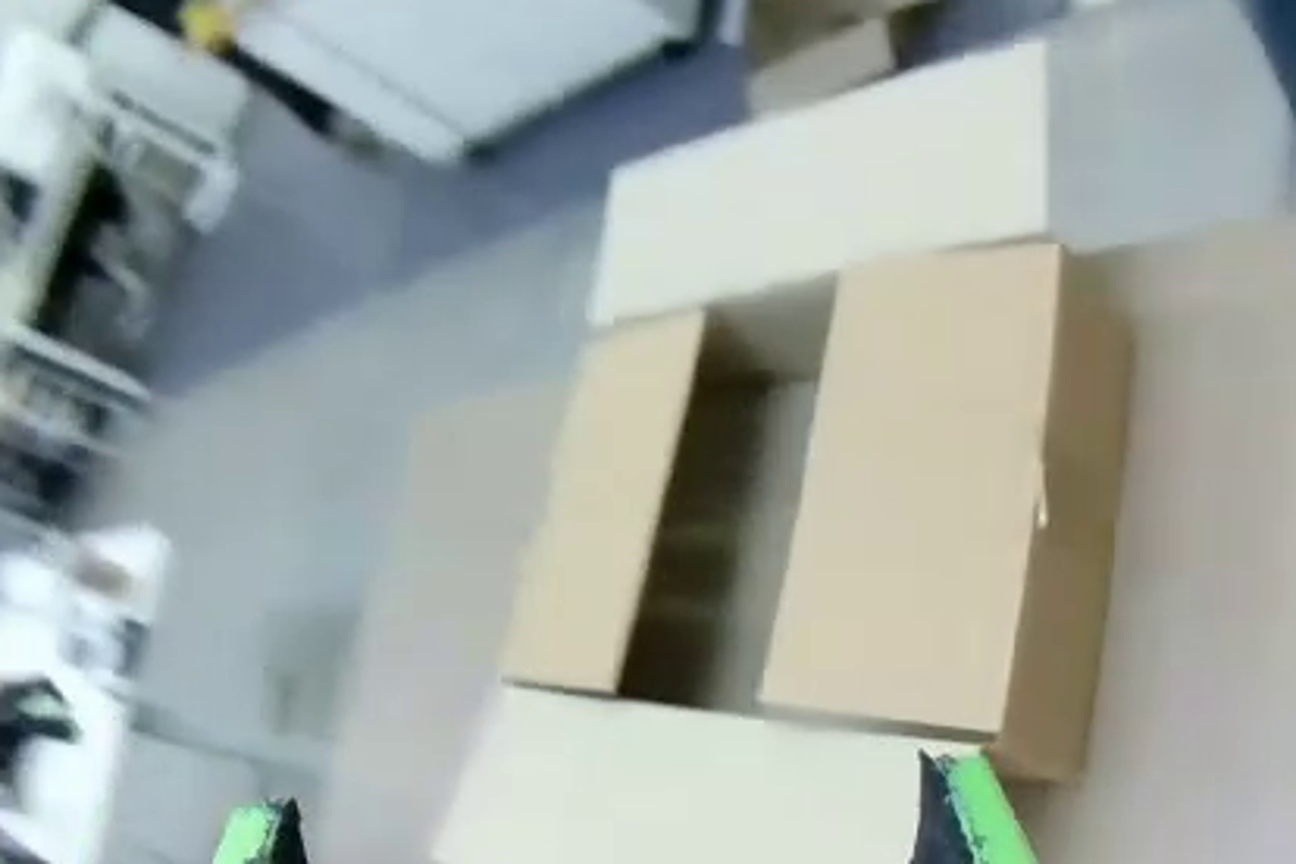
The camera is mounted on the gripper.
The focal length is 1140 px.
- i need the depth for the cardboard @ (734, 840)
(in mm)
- about 550 mm
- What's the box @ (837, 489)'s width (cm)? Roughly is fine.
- about 24 cm
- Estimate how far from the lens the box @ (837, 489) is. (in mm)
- about 561 mm
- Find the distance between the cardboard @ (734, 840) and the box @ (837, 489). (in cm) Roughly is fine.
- about 18 cm
